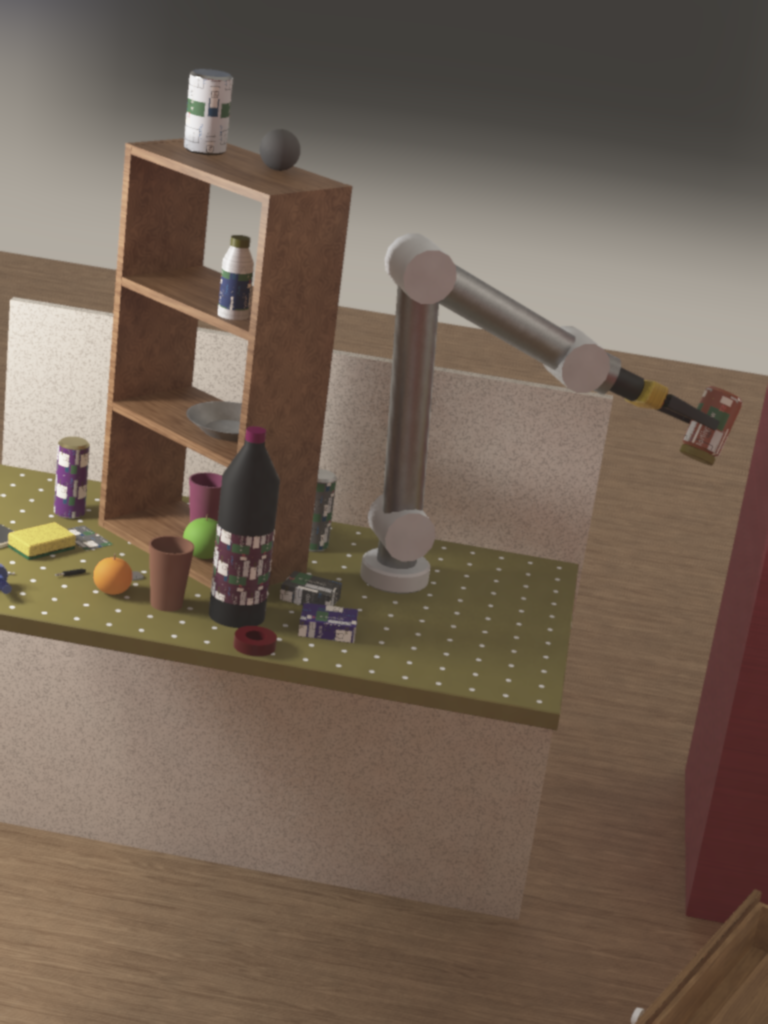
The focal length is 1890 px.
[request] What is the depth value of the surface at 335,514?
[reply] 3.48 m
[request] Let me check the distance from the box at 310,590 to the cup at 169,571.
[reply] 0.24 m
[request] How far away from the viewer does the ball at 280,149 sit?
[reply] 2.87 m
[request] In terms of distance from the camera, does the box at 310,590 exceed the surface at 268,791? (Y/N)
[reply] N
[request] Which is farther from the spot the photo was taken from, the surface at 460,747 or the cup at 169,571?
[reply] the surface at 460,747
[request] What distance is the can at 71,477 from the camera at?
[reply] 3.17 m
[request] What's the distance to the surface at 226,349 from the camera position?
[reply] 3.39 m
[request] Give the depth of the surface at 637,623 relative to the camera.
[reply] 5.10 m
